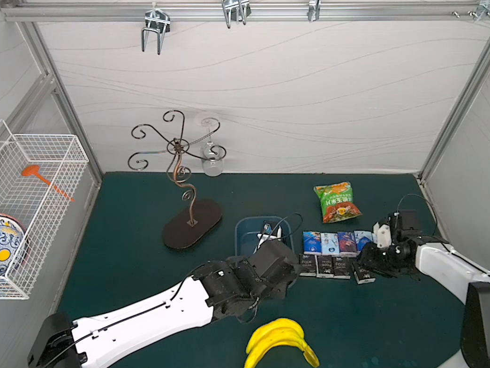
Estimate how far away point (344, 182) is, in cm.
115.8
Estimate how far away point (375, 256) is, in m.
0.842
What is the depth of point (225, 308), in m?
0.509
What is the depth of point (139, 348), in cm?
46.2
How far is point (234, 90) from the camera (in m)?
0.978
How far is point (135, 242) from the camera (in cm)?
105.1
